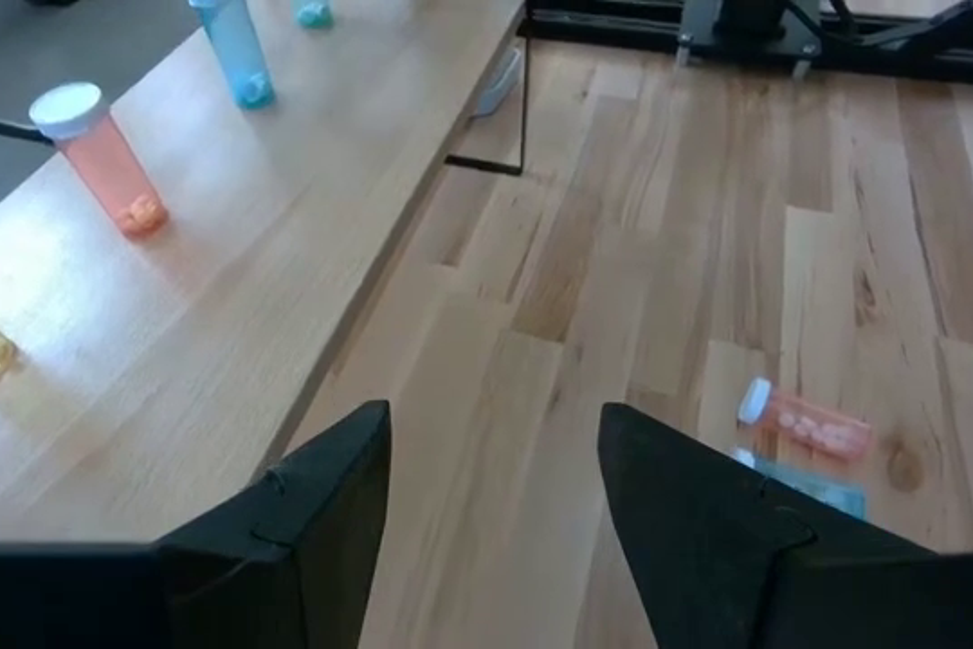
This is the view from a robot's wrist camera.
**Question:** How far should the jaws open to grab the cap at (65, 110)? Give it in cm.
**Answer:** Around 2.6 cm

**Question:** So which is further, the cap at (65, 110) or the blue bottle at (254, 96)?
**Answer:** The blue bottle

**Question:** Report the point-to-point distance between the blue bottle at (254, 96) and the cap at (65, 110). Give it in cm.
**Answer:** Around 10.9 cm

